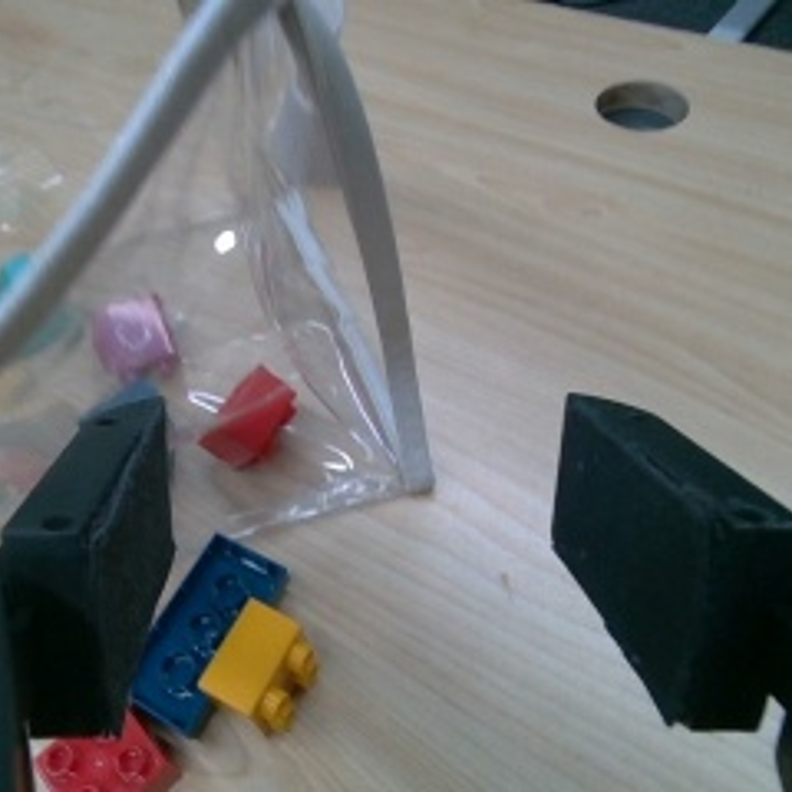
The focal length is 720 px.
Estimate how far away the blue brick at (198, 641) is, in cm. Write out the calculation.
Actual span ≈ 6.3 cm
Edges: (155, 717), (252, 551)
Apparent span = √((252 - 155)² + (717 - 551)²) = 192 px
Distance from the camera = focal length · actual span / apparent span = 720 · 6.3 / 192 = 23.6 cm
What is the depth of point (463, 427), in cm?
29.4
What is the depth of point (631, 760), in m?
0.22
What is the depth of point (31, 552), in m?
0.07
